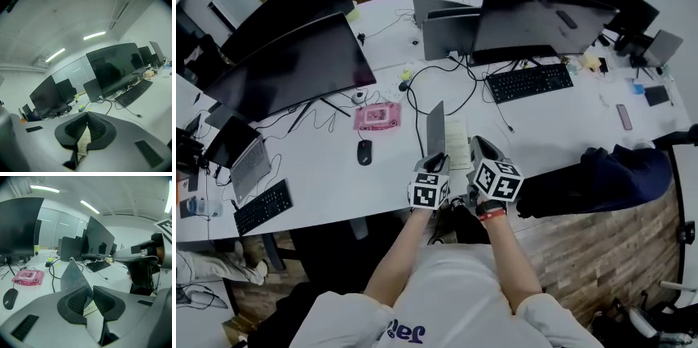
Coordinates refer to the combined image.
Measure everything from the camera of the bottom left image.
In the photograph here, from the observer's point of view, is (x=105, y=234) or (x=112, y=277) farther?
(x=105, y=234)

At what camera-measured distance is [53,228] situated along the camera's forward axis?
2088mm

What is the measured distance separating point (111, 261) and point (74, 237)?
9.222 ft

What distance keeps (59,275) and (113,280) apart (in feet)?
1.40

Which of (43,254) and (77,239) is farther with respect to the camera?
(43,254)

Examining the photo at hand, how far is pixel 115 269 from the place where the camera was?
2.159ft

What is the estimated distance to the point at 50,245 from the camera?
235.8 cm

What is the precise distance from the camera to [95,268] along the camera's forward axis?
503mm

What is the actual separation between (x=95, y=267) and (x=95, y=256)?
0.525 feet

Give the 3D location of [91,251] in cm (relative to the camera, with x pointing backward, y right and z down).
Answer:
(-53.1, 5.8, -11.3)

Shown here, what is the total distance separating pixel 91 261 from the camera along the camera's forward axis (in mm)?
658

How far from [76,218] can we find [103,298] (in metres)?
3.66

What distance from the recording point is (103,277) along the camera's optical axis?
1.364ft

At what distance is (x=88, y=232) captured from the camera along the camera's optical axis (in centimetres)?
40.4

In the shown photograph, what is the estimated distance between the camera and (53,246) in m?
2.48

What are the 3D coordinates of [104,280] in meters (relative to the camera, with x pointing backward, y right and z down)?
(-0.381, 0.151, 0.146)

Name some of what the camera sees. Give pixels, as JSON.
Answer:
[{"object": "cover", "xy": [72, 276]}]

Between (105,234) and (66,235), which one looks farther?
(66,235)
